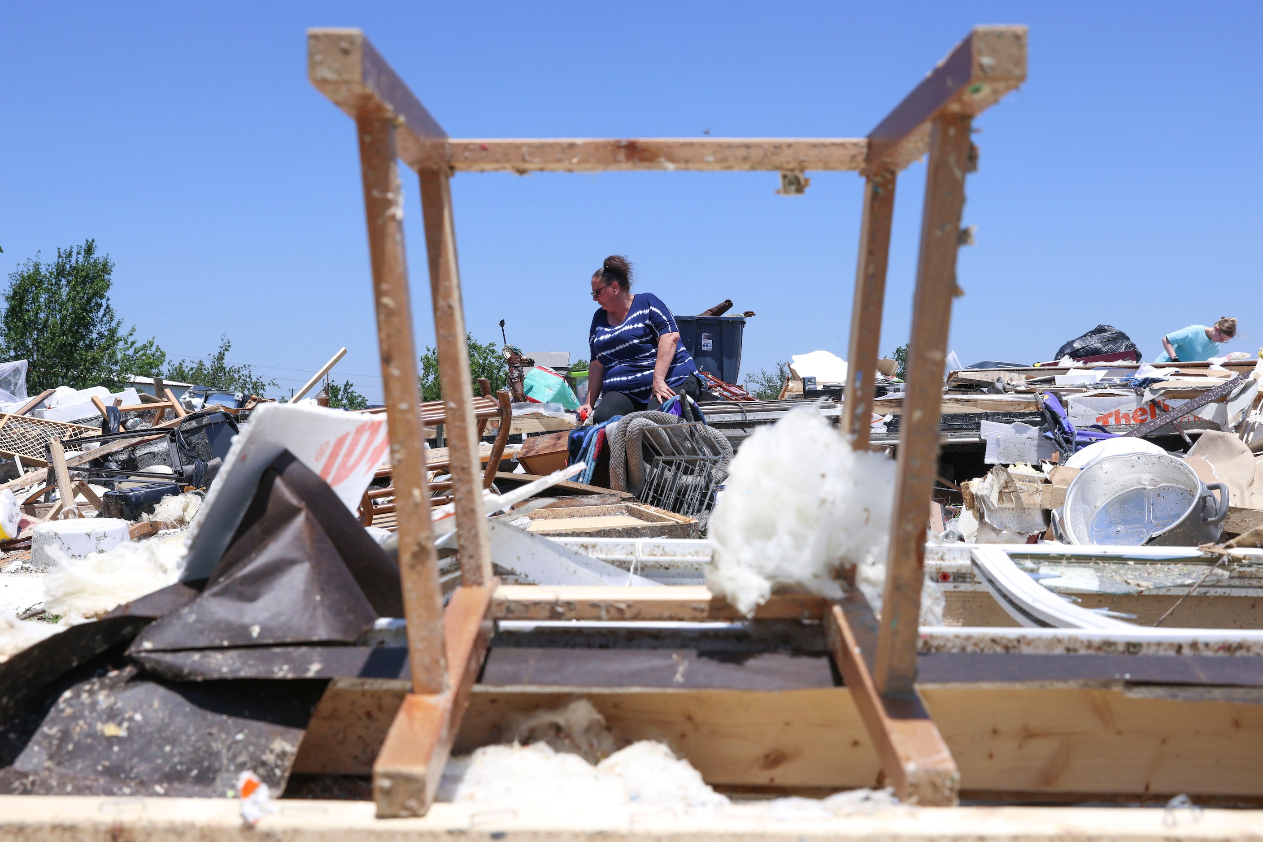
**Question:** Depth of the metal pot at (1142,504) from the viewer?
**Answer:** The metal pot at (1142,504) sits about 246.1 centimetres away.

